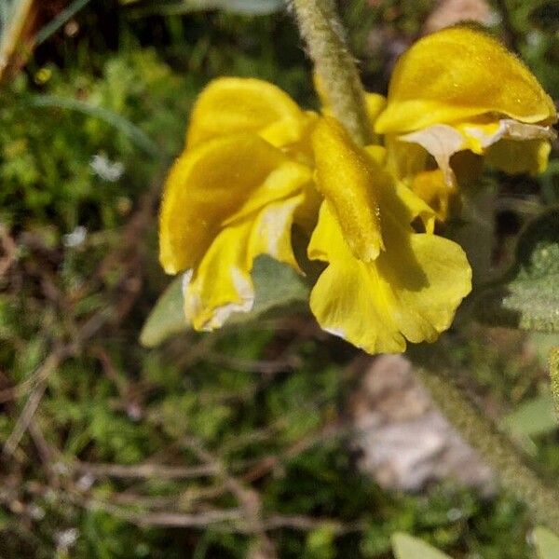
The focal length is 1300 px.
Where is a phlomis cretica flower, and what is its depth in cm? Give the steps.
Position in the image: (347, 189)
Endpoints: (162, 265), (551, 105)
Span in the image = sqrt((551 - 162)^2 + (265 - 105)^2) = 421 px
Real span ≈ 5.6 cm
Distance from the camera = focal length * real span / span in the image = 1300 * 5.6 / 421 = 17.3 cm
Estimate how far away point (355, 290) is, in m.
0.165
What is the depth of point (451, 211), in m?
0.179
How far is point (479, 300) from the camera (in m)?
0.183
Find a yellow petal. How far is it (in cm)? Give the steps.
Position in the image: (461, 84)
Endpoints: (388, 88), (538, 82)
Span in the image = sqrt((538 - 388)^2 + (88 - 82)^2) = 150 px
Real span ≈ 2.0 cm
Distance from the camera = focal length * real span / span in the image = 1300 * 2.0 / 150 = 17.3 cm
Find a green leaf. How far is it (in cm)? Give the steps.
Position in the image: (265, 301)
Endpoints: (143, 325), (302, 279)
Span in the image = sqrt((302 - 143)^2 + (325 - 279)^2) = 166 px
Real span ≈ 2.6 cm
Distance from the camera = focal length * real span / span in the image = 1300 * 2.6 / 166 = 20.4 cm
